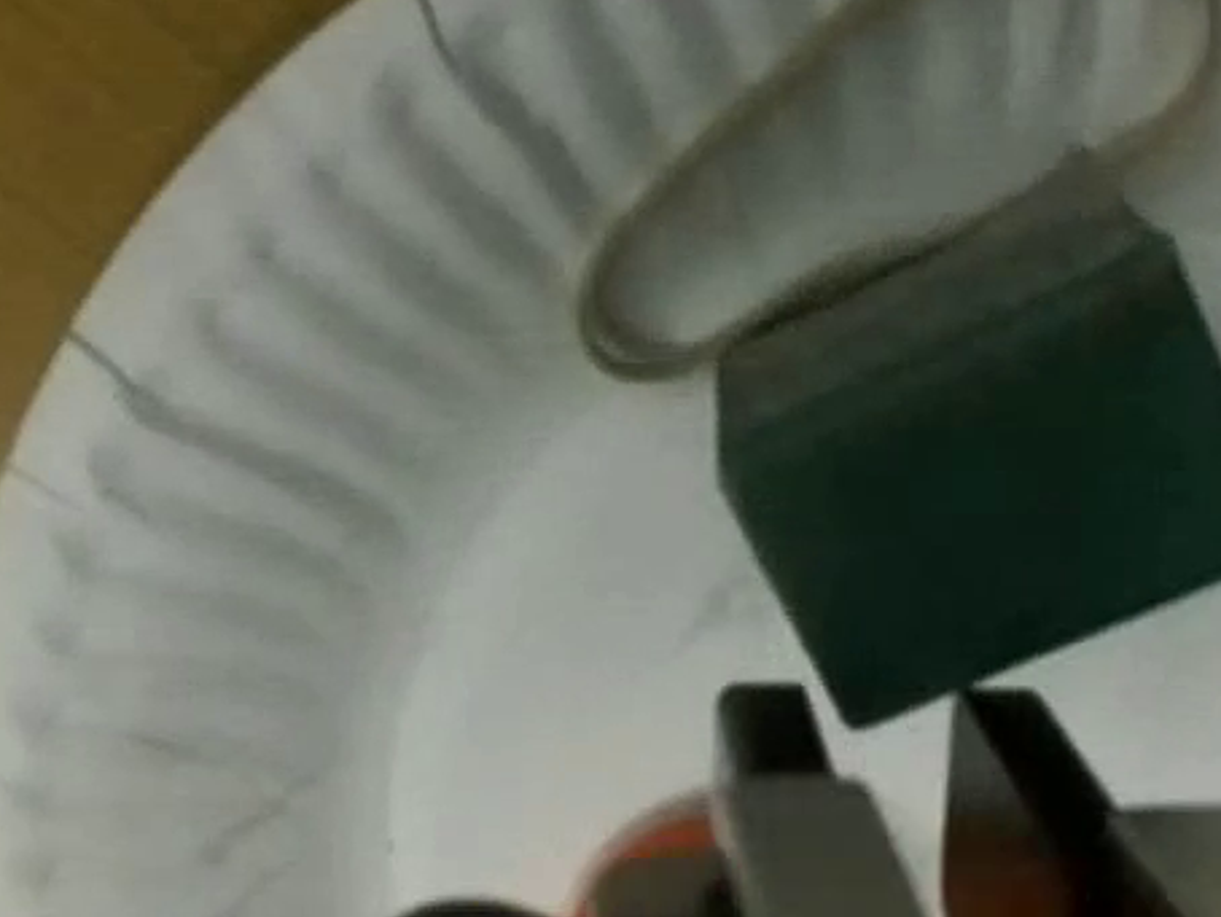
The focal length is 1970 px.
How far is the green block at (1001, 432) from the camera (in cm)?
14.2
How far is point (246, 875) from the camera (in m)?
0.209
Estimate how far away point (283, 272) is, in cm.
18.0
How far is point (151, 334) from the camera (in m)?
0.182
